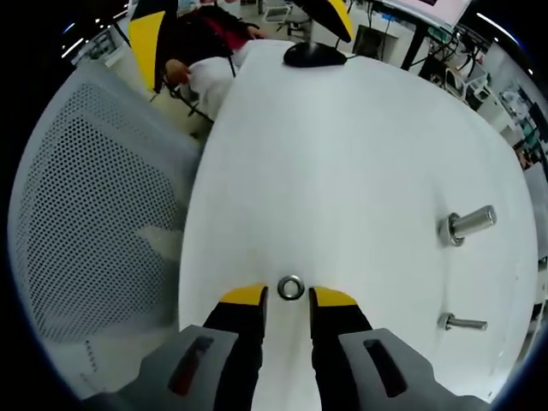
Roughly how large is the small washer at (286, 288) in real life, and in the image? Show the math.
True size ≈ 1.9 cm
Edge pixels: (277, 288), (304, 288)
Size in pixels = 304 - 277 = 27 px
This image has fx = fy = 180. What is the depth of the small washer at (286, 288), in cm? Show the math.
Distance = focal length × true size / size in pixels = 180 × 1.9 / 27 = 12.7 cm
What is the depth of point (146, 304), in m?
0.112
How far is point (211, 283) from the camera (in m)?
0.123
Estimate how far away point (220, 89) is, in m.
0.513
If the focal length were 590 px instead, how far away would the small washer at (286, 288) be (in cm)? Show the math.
Distance = focal length × true size / size in pixels = 590 × 1.9 / 27 = 41.5 cm
